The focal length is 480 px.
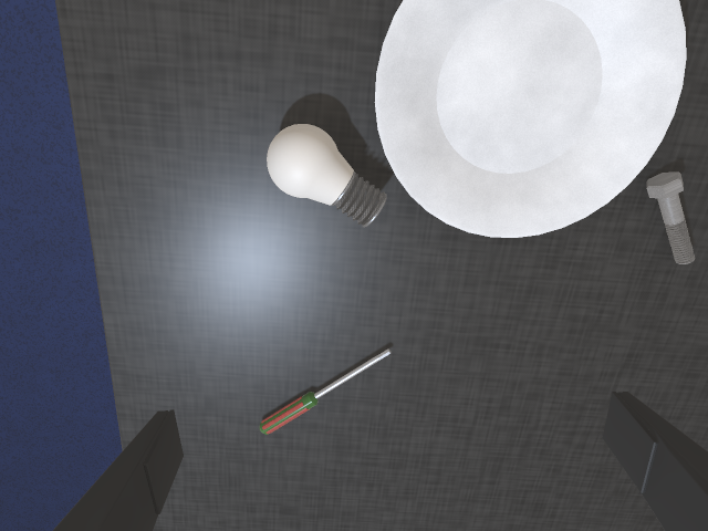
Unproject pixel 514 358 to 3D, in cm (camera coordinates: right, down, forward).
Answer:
(12.5, 7.3, 37.7)

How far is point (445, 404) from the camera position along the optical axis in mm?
395

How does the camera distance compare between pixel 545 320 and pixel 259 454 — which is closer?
pixel 545 320

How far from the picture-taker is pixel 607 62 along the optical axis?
28.5cm

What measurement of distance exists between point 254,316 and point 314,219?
8.9 cm

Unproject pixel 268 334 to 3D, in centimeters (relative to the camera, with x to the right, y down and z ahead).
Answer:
(-6.5, 5.2, 36.6)

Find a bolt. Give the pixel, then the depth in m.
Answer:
[673, 214], 0.314 m

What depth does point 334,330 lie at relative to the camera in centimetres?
36.5

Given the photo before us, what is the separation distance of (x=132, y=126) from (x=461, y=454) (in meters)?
0.36

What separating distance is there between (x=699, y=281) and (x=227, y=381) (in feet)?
1.19

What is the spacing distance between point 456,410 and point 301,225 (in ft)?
0.66

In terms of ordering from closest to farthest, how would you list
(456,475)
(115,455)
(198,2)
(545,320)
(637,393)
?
(198,2), (545,320), (637,393), (456,475), (115,455)

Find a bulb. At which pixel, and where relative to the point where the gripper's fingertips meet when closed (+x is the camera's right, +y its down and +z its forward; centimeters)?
(321, 173), offset (-2.9, -9.3, 15.4)

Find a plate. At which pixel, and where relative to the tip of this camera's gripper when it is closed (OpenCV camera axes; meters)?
(526, 105), offset (0.095, -0.138, 0.174)

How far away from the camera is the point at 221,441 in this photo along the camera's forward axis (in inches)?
16.12

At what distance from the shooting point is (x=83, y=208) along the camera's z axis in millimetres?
1277

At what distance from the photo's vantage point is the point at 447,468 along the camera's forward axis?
424 mm

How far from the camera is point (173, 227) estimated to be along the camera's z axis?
33.1 centimetres

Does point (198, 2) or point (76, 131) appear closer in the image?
point (198, 2)

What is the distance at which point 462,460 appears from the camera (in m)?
0.42

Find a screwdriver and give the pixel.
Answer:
[310, 399]
